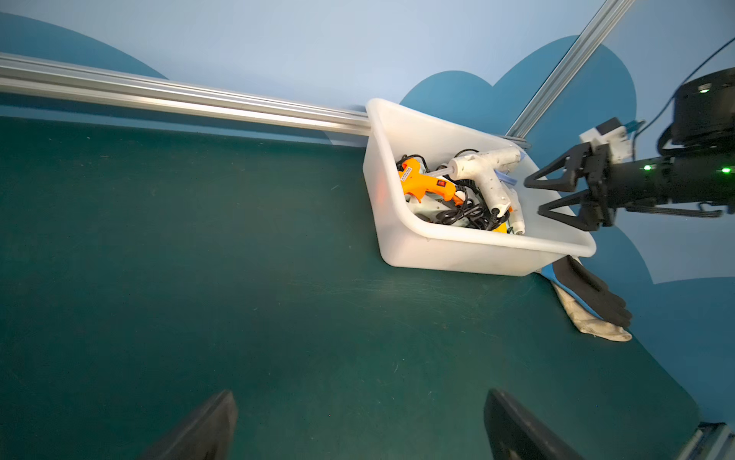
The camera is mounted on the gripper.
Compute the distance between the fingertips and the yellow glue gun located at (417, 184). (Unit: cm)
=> roughly 38.6 centimetres
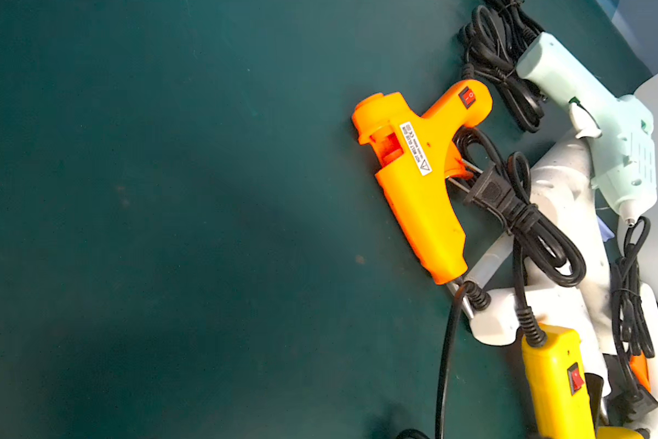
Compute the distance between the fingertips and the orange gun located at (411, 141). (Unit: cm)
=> roughly 13.0 centimetres
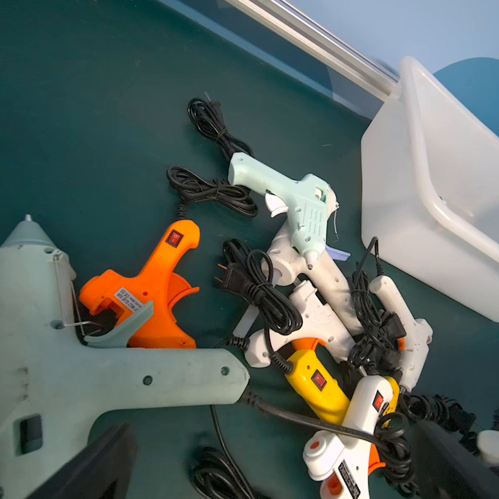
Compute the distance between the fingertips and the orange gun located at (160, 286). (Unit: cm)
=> roughly 15.5 centimetres
